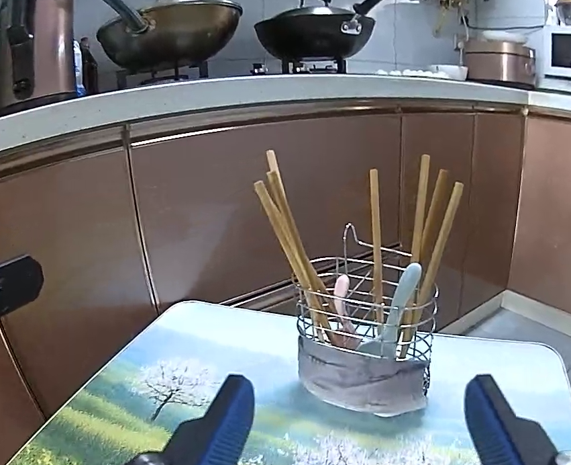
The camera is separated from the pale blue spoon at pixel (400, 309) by 341 mm.
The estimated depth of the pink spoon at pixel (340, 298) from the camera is 367 mm.
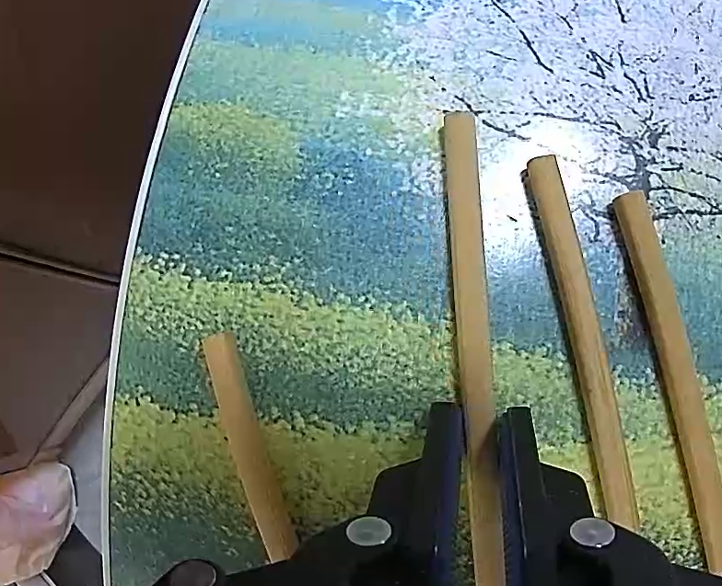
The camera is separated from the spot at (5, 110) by 226 mm.
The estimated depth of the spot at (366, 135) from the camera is 142 mm.
